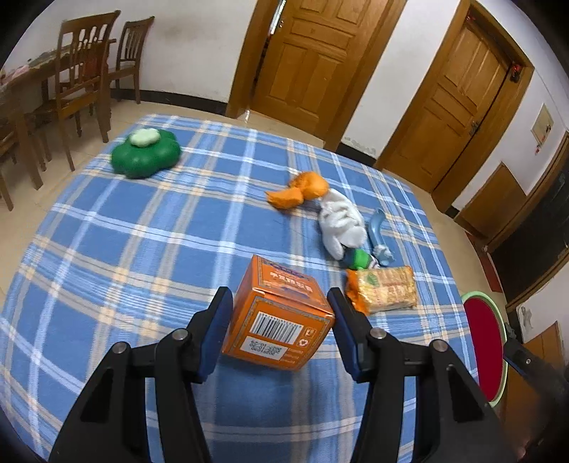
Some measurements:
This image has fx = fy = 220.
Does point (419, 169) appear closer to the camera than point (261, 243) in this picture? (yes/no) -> no
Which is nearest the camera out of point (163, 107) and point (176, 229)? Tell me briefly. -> Going with point (176, 229).
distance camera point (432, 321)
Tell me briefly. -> The depth is 20.1 cm.
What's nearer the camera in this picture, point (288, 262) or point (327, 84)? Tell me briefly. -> Pretty sure it's point (288, 262).
